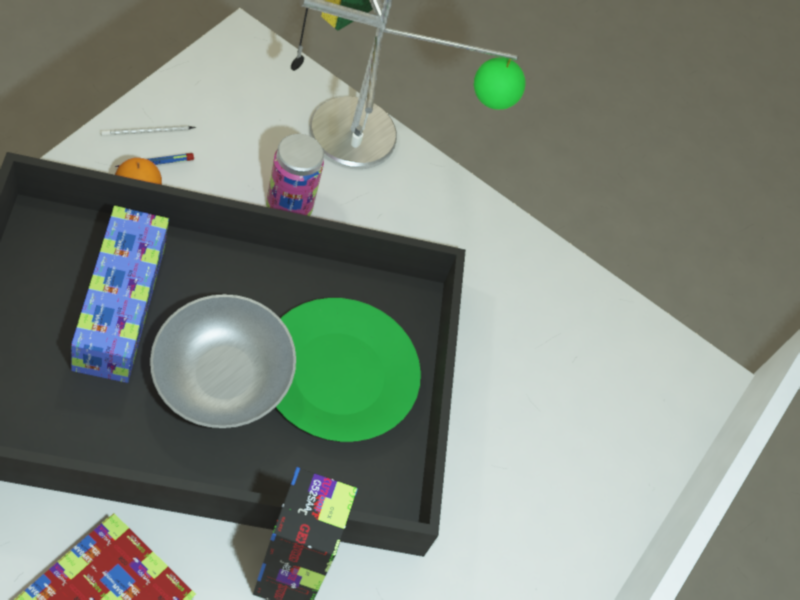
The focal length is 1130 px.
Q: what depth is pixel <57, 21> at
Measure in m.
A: 2.6 m
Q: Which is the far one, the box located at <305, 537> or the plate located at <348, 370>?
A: the plate
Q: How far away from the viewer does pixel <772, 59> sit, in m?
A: 3.0 m
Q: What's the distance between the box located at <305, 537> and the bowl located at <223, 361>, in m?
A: 0.3 m
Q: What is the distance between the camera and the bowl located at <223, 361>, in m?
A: 1.4 m
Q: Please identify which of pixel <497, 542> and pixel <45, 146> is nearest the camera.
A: pixel <497, 542>
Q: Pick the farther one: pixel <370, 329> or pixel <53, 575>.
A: pixel <370, 329>
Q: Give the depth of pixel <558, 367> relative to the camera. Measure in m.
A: 1.5 m
